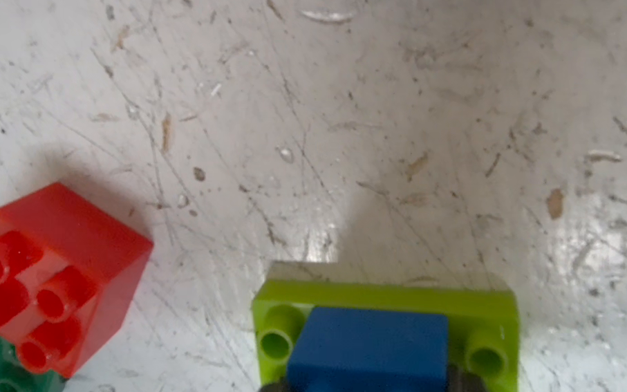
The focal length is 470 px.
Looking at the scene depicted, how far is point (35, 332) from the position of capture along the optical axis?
126 millimetres

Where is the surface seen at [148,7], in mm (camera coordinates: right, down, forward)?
(-38, -42, 112)

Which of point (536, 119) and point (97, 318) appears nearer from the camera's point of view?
point (536, 119)

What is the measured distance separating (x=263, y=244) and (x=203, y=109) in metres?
0.035

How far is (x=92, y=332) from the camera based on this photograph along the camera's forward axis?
0.128m

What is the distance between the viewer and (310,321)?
103mm

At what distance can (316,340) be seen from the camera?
9.6 centimetres

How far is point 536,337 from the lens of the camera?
0.113 meters

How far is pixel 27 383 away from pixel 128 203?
5.7 centimetres

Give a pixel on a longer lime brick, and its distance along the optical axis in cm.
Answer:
[486, 309], 10.5 cm

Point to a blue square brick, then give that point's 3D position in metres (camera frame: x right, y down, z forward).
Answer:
[367, 341], at (0.011, 0.027, 0.095)

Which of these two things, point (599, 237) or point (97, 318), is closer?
point (599, 237)

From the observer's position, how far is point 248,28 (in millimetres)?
107

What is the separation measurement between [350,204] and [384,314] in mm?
25

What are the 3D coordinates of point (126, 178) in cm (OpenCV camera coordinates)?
(-4.8, -0.5, 12.9)

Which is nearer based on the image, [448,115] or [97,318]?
[448,115]

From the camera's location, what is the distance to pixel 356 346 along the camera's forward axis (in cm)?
9.4

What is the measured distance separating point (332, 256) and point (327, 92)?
3.9cm

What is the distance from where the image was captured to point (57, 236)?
12.1 cm
